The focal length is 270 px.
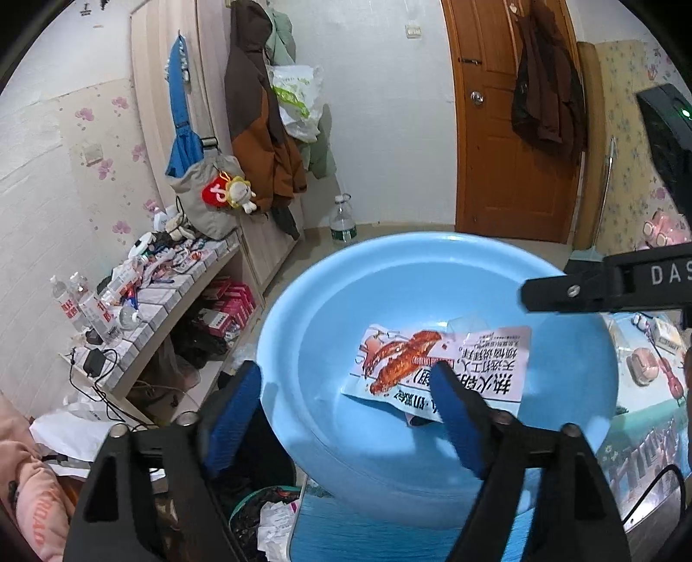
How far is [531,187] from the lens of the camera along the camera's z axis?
123.5 centimetres

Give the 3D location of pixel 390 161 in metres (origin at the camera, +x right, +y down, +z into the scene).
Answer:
(0.257, -0.750, 1.364)

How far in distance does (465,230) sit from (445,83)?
0.91 metres

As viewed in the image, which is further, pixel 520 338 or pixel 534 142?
pixel 534 142

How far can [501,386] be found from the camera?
0.13m

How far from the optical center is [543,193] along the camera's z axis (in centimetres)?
123.1

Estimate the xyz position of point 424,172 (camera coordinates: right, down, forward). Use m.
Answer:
(0.455, -0.693, 1.368)

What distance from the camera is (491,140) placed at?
45.11 inches

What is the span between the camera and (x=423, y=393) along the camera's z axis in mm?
166

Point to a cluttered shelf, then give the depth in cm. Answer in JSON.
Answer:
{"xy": [172, 294], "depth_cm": 64.4}

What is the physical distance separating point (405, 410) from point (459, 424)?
97mm

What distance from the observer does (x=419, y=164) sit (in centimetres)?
134.7

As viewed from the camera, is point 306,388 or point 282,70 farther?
point 282,70

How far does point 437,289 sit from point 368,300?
0.07 metres

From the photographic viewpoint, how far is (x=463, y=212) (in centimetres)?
145.4

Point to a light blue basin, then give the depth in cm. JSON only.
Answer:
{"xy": [302, 328], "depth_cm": 19.5}

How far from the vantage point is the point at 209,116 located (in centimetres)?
69.3

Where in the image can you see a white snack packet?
(450, 359)

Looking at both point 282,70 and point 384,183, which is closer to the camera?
point 282,70

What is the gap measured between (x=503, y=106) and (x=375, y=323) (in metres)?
1.54
